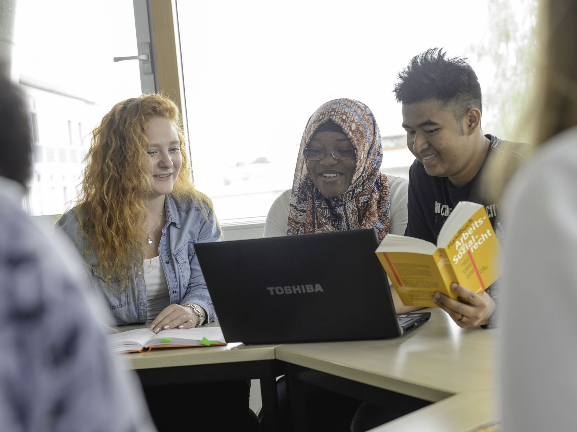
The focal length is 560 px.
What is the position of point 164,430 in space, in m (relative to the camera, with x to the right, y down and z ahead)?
(-0.36, 0.62, 1.60)

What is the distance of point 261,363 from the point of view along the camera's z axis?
129cm

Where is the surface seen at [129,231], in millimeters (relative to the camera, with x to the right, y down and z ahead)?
(-545, 53, 1915)

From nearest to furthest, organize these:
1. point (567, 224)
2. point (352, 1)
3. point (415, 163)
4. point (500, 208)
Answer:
point (567, 224)
point (500, 208)
point (415, 163)
point (352, 1)

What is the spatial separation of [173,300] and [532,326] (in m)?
1.69

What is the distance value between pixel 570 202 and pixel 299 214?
75.3 inches

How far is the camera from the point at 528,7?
583mm

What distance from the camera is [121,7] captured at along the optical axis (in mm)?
2801

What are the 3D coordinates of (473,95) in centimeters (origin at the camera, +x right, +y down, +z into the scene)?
(61, -40, 183)

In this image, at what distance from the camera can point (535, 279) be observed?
28 cm

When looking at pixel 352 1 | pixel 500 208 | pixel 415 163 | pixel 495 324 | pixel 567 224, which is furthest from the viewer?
pixel 352 1

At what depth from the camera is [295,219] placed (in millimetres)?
2178

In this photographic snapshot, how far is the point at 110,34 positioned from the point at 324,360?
230 cm

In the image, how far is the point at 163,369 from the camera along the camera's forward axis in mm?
1321

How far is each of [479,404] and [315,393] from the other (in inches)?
32.8

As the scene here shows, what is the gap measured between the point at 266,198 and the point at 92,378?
259 cm

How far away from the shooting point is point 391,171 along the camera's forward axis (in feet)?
9.00

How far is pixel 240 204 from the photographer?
9.44 ft

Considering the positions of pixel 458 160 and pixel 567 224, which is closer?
pixel 567 224

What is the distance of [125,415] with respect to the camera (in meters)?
0.28

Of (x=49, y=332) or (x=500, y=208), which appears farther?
(x=500, y=208)

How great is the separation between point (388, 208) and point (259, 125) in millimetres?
1014

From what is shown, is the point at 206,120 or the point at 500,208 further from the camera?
the point at 206,120
